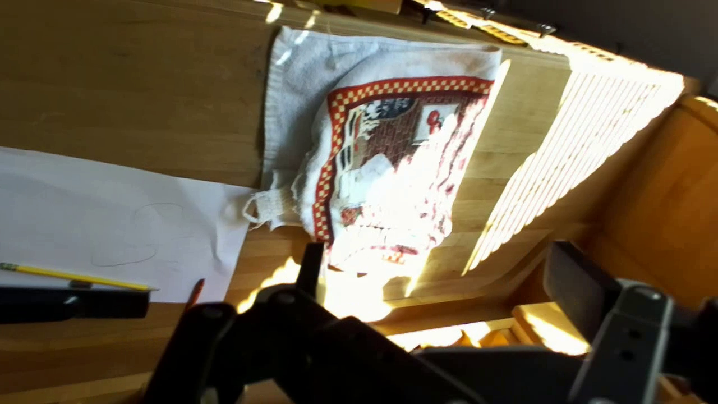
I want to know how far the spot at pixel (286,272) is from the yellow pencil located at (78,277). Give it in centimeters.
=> 27.0 centimeters
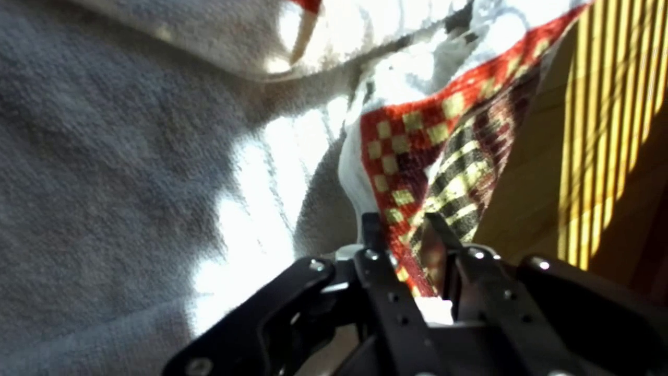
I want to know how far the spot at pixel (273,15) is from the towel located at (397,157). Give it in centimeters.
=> 7.2 centimeters
